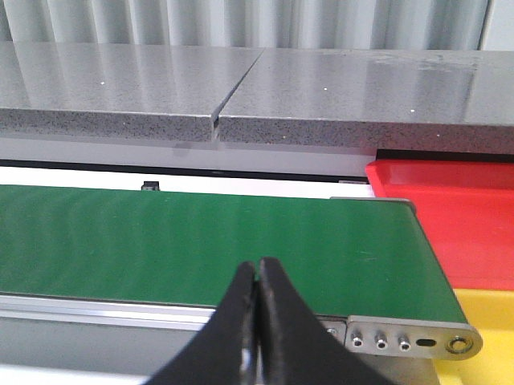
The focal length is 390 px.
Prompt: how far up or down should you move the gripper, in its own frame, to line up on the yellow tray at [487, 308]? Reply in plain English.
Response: The gripper's vertical error to the yellow tray at [487, 308], expressed in its own frame, is 13.8 cm down.

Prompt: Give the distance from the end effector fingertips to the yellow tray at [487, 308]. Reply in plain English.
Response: The distance from the fingertips to the yellow tray is 28.8 cm.

